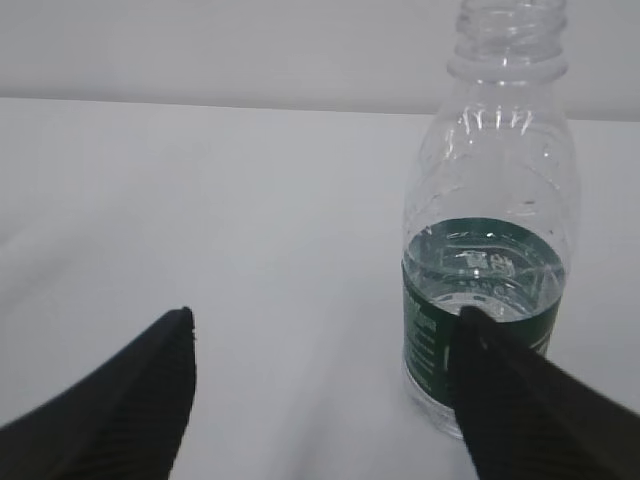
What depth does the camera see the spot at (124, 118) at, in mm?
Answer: 532 millimeters.
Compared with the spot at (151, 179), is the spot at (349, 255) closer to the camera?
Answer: Yes.
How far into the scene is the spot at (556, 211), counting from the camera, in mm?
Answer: 335 millimeters.
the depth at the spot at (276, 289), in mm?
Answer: 302 millimeters.
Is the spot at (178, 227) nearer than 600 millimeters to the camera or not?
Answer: Yes.
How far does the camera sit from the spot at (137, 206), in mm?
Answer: 390 millimeters.
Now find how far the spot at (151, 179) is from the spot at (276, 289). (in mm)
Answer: 185 millimeters.
